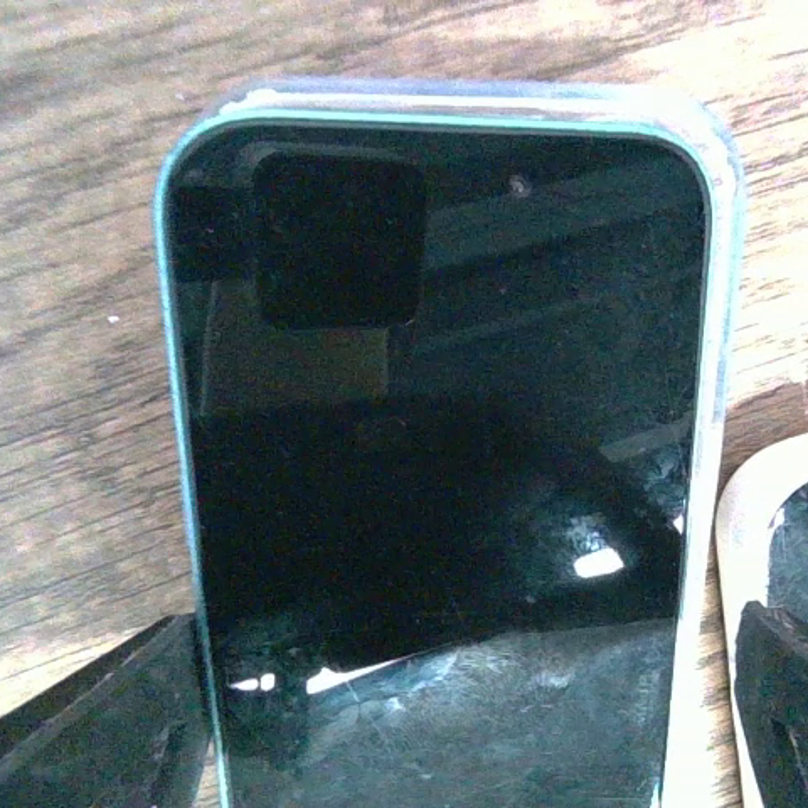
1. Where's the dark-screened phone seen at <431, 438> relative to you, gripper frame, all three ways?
1 centimetre left, 3 centimetres up and 1 centimetre forward.
